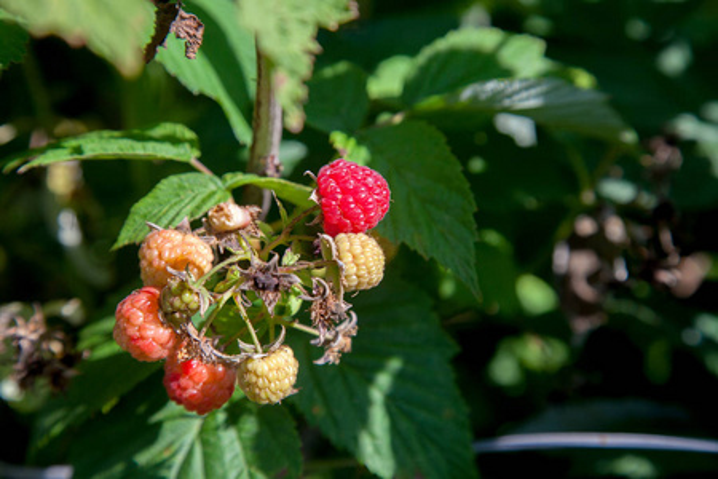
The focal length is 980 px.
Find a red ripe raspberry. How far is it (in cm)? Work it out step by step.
Pixel: (351, 197)
Opposite edges: (327, 165), (372, 227)
Span in pixels = sqrt((372 - 327)**2 + (227 - 165)**2) = 77 px
Physical span ~ 1.9 cm
Distance from the camera = focal length * physical span / span in pixels = 980 * 1.9 / 77 = 24.2 cm
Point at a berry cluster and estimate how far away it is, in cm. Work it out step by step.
Pixel: (254, 291)
Opposite edges: (136, 358), (388, 205)
Span in pixels = sqrt((388 - 136)**2 + (358 - 205)**2) = 295 px
Physical span ~ 7.2 cm
Distance from the camera = focal length * physical span / span in pixels = 980 * 7.2 / 295 = 23.9 cm
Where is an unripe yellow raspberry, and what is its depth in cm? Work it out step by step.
Pixel: (173, 256)
Opposite edges: (141, 261), (211, 251)
Span in pixels = sqrt((211 - 141)**2 + (261 - 251)**2) = 71 px
Physical span ~ 1.7 cm
Distance from the camera = focal length * physical span / span in pixels = 980 * 1.7 / 71 = 23.5 cm
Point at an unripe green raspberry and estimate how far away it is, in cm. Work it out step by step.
Pixel: (268, 376)
Opposite edges: (243, 390), (297, 361)
Span in pixels = sqrt((297 - 243)**2 + (390 - 361)**2) = 61 px
Physical span ~ 1.5 cm
Distance from the camera = focal length * physical span / span in pixels = 980 * 1.5 / 61 = 24.1 cm
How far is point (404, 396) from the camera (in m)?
0.311
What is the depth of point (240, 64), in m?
0.311
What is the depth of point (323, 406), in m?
0.296
